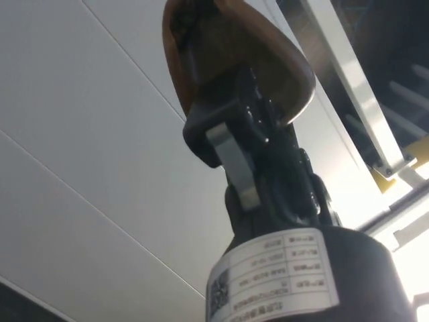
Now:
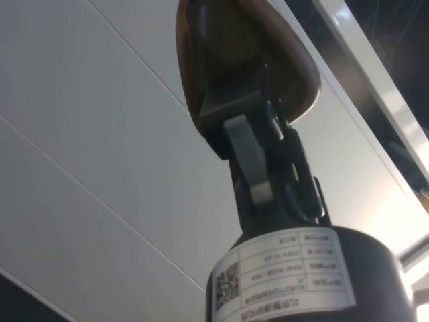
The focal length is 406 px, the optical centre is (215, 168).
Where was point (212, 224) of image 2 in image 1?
[178, 204]
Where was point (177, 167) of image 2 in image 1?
[144, 147]
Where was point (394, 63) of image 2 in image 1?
[357, 37]
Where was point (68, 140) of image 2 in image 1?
[24, 117]
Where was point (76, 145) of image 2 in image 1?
[34, 122]
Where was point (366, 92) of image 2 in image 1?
[329, 65]
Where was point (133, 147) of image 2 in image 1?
[97, 126]
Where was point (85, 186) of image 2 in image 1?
[44, 165]
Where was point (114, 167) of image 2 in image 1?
[75, 146]
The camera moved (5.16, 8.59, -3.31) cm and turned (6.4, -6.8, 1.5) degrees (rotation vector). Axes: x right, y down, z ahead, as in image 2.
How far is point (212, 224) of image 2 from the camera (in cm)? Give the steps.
Same point in image 1: (178, 204)
Lens distortion: small
Corrected for the turn = (178, 204) rotated by (-6.4, 6.8, -1.5) degrees = (228, 251)
Disparity in y = 251 − 224 = 27 px
Pixels from centre = 251 − 168 = 83 px
Depth = (focal length × move down − pixels from centre × move ahead) / disparity = (406 × 8.59 − 83 × (-3.31)) / 27 = (3487.54 − (-274.73)) / 27 = 3762.27 / 27 = 139.3 cm
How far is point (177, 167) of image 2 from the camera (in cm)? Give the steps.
Same point in image 1: (144, 147)
Lens distortion: small
Corrected for the turn = (144, 147) rotated by (-6.4, 6.8, -1.5) degrees = (193, 194)
Disparity in y = 194 − 167 = 27 px
Pixels from centre = 194 − 168 = 26 px
Depth = (focal length × move down − pixels from centre × move ahead) / disparity = (406 × 8.59 − 26 × (-3.31)) / 27 = (3487.54 − (-86.06)) / 27 = 3573.6 / 27 = 132.4 cm
